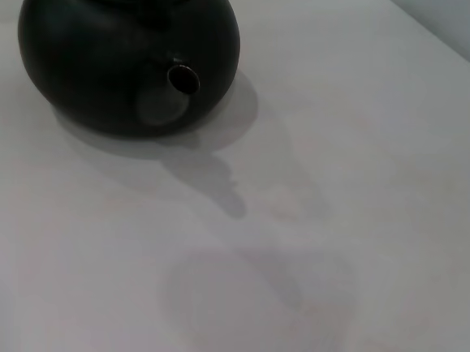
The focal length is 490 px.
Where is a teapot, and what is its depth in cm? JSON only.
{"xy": [125, 45], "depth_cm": 25.0}
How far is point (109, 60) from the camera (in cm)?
25.1
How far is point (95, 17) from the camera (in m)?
0.25
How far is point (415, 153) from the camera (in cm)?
33.8
